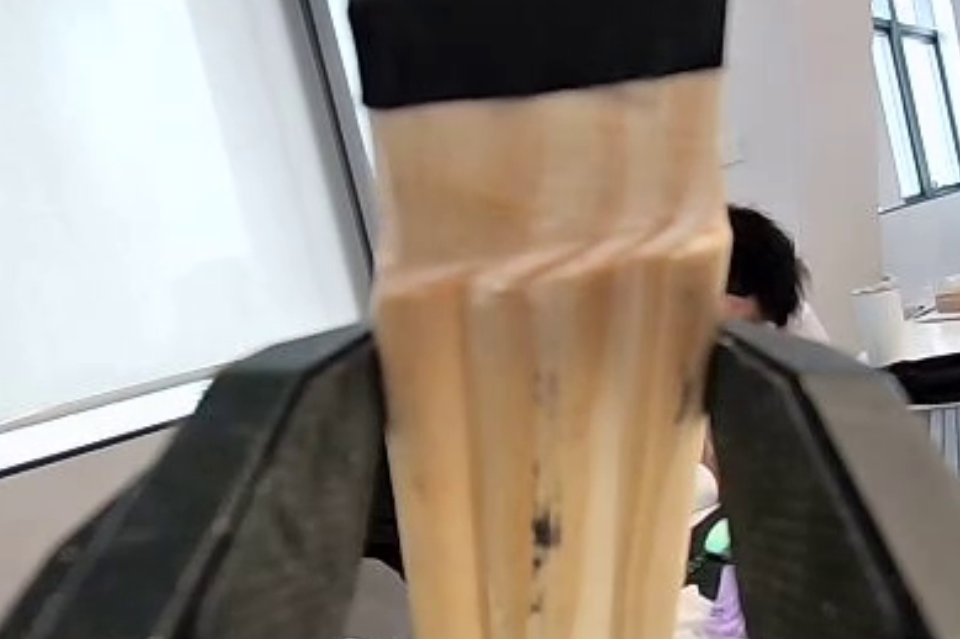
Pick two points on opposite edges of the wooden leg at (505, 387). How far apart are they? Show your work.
True size: about 4.0 cm
Edge pixels: (386, 387), (702, 387)
Size in the image = 702 - 386 = 316 px
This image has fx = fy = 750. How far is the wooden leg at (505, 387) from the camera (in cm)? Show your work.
Distance = focal length * true size / size in the image = 750 * 4.0 / 316 = 9.5 cm
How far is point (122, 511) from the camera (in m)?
0.063
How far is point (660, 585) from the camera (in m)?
0.106
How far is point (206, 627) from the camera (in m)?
0.057
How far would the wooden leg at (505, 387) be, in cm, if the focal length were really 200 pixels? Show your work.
Distance = focal length * true size / size in the image = 200 * 4.0 / 316 = 2.5 cm
